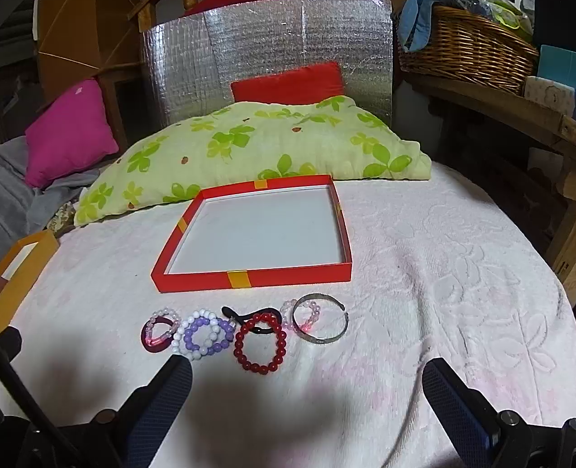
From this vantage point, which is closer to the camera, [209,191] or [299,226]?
[299,226]

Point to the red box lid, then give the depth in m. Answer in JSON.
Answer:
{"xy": [255, 277], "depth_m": 0.332}

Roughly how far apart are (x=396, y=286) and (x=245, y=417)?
0.232 metres

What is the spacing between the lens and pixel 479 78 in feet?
1.682

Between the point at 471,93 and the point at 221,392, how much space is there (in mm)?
746

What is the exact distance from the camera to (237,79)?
0.990m

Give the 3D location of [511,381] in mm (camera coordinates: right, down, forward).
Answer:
(239, 147, 192)

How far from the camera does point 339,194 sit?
0.531 meters

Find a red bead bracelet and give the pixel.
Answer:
(260,343)

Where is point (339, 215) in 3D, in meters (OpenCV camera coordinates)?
(0.080, -0.030, 0.428)

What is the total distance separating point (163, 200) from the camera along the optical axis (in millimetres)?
597

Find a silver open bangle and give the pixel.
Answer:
(321,324)

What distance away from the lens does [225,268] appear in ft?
1.235

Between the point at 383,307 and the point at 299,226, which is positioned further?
the point at 299,226

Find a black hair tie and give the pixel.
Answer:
(237,317)

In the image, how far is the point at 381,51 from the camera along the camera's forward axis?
2.796 ft

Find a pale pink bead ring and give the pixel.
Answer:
(301,315)

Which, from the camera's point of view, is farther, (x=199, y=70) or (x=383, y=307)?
(x=199, y=70)

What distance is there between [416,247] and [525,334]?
0.670 ft

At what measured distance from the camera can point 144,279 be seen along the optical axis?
0.393 metres

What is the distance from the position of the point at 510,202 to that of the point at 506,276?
56.4 centimetres

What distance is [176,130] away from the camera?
2.163ft
